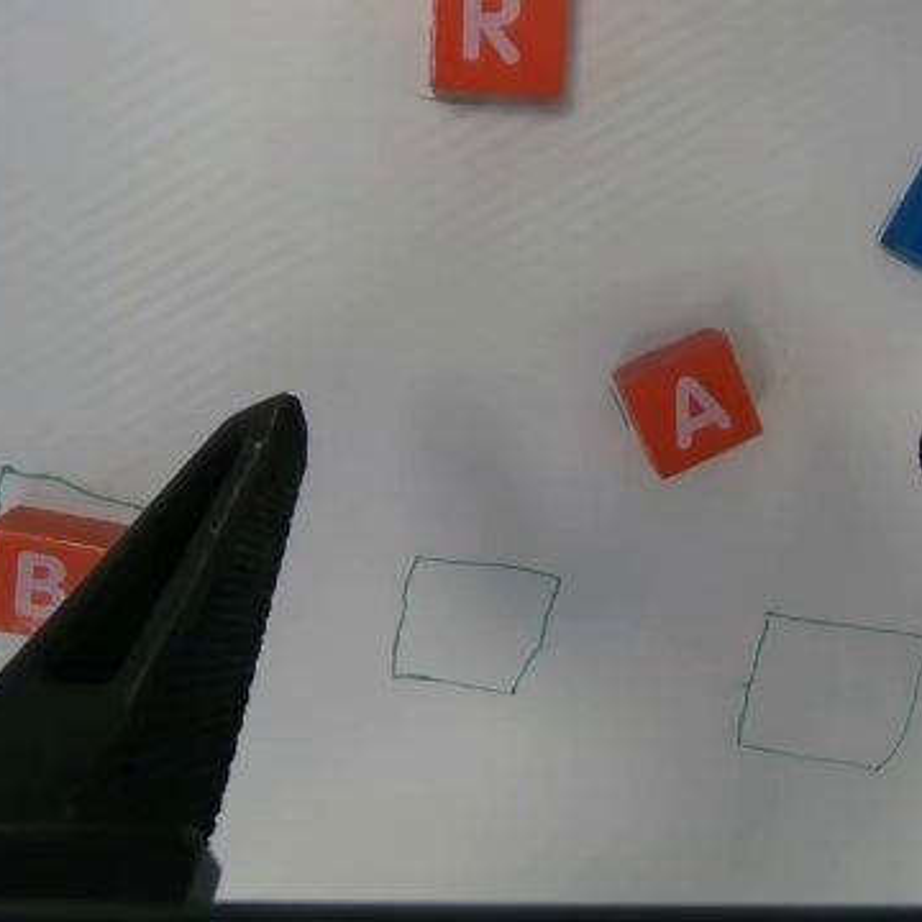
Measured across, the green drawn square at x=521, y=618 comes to 4.1 centimetres.
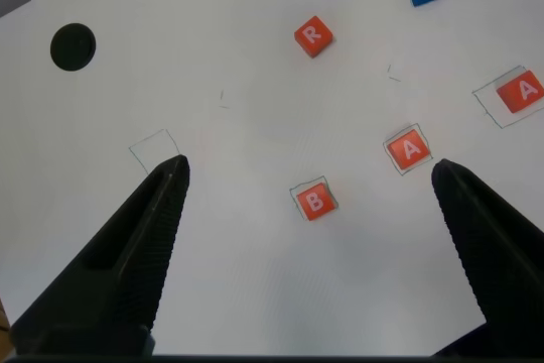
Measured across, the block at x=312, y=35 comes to 3.3 centimetres.
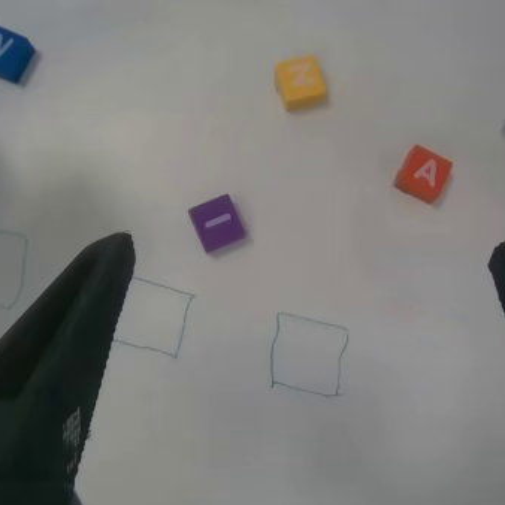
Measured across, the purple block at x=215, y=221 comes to 2.8 centimetres.
